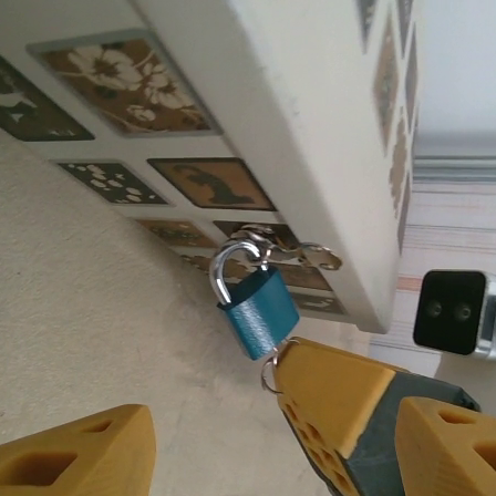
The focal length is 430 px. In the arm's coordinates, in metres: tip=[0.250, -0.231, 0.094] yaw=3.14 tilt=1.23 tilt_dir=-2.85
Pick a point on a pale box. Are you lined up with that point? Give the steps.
Pale box: at (283, 122)
Spot straight below the gripper: (10, 365)
Error right in the picture ≈ 0.005 m
Error up in the picture ≈ 0.063 m
Picture right, in the arm's axes = (cos(yaw), sin(yaw)) = (cos(3.14), sin(3.14)) = (-1.000, 0.002)
Picture up, in the arm's axes = (-sin(yaw), cos(yaw)) = (-0.002, -1.000)
Move = error right × picture right + error up × picture up = 0.005 × (-1.000, 0.002) + 0.063 × (-0.002, -1.000) = (-0.005, -0.063) m
Goal = tip + move = (0.250, -0.231) + (-0.005, -0.063) = (0.245, -0.294) m
Distance to move = √((-0.005)² + (-0.063)²) = 0.063 m
Lined up (within 0.02 m)? 0.063 ≥ 0.02, so no
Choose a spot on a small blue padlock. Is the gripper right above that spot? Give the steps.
Small blue padlock: at (259, 313)
Spot straight below the gripper: (10, 365)
Error right in the picture ≈ 0.050 m
Error up in the picture ≈ 0.008 m
Picture right, in the arm's axes = (cos(yaw), sin(yaw)) = (cos(3.14), sin(3.14)) = (-1.000, 0.002)
Picture up, in the arm's axes = (-sin(yaw), cos(yaw)) = (-0.002, -1.000)
Move = error right × picture right + error up × picture up = 0.050 × (-1.000, 0.002) + 0.008 × (-0.002, -1.000) = (-0.050, -0.008) m
Goal = tip + move = (0.250, -0.231) + (-0.050, -0.008) = (0.200, -0.239) m
Distance to move = √((-0.050)² + (-0.008)²) = 0.051 m
Lined up (within 0.02 m)? 0.051 ≥ 0.02, so no
